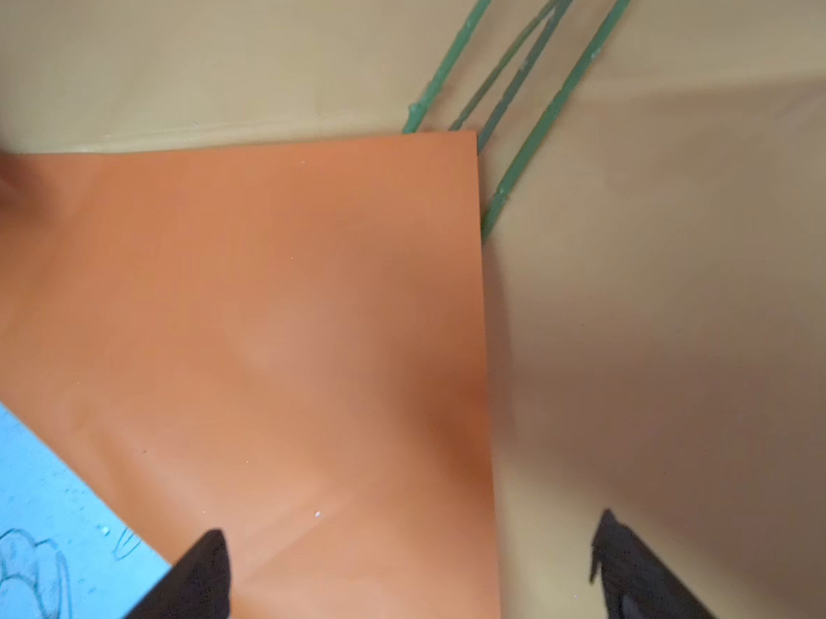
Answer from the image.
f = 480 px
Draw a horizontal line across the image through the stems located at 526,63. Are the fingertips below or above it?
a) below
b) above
a)
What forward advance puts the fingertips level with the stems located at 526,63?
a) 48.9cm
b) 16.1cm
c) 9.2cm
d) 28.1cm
b)
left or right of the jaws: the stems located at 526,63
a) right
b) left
a)
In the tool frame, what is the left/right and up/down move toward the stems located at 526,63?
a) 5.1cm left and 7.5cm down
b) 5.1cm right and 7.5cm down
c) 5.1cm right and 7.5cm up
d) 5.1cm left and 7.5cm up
c)
